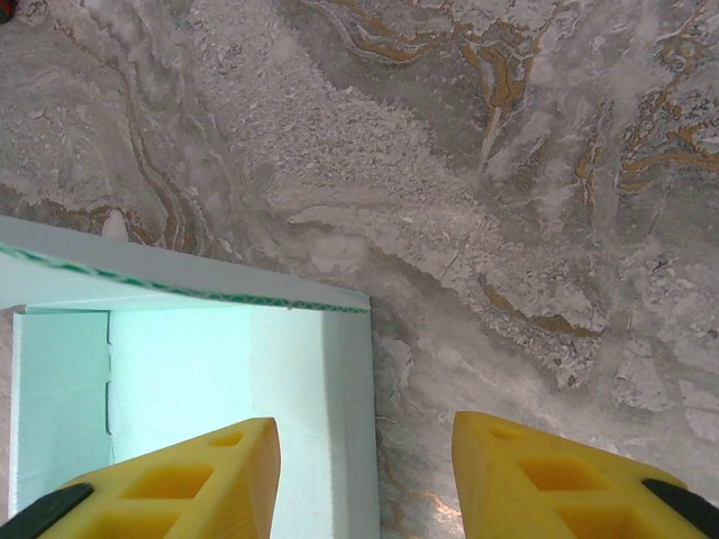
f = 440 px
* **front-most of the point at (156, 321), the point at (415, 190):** The point at (415, 190).
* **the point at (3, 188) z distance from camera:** 27.6 cm.
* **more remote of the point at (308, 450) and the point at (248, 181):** The point at (248, 181).
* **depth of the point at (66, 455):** 20.0 cm.
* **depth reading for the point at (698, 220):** 12.2 cm.
